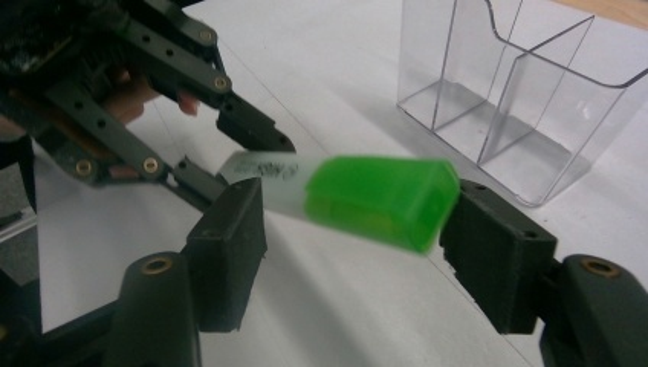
Any bright green cap in view?
Yep.
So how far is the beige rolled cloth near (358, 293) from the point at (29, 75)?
There isn't a beige rolled cloth in this view.
Camera distance of the point at (497, 136)?
19.2 centimetres.
